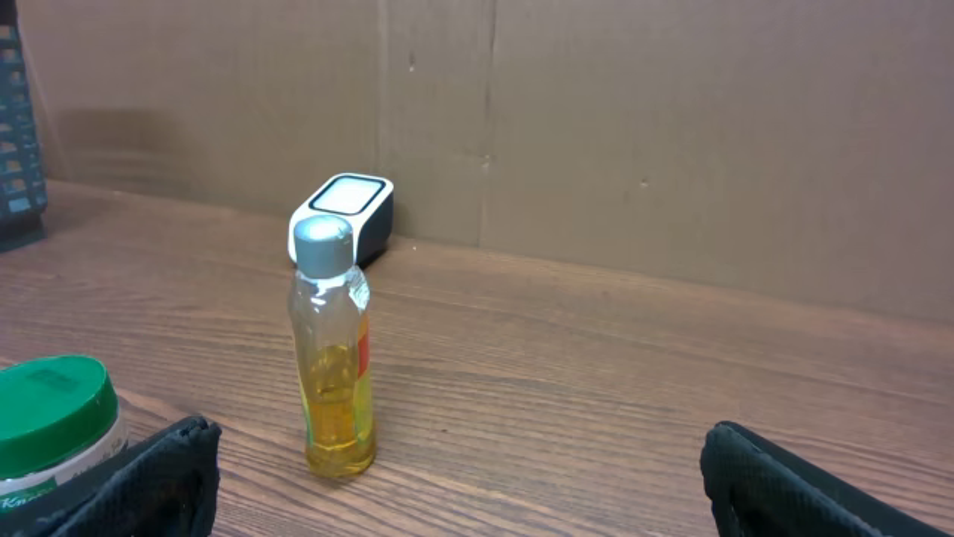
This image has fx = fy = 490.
Q1. If the photo is rotated 180 degrees, on which side of the bottle at (330, 297) does the green-lidded jar at (64, 433) appear, left or right?
A1. right

Q2. Which vertical edge of the frame is the closest one to the silver cap at (322, 231), left or right?
A2. left

Q3. Tapping the bottle at (330, 297) on its right side as the camera sees it: will that move the bottle at (330, 297) away from the green-lidded jar at (64, 433)?
A3. no

Q4. If this photo were printed on thin paper and viewed from the back against a light, which side would the silver cap at (322, 231) be on, right or left?
A4. right

Q5. If the photo is trimmed a little at a time from the bottom, which of the green-lidded jar at (64, 433) or the silver cap at (322, 231) gets cut off first?
A5. the green-lidded jar

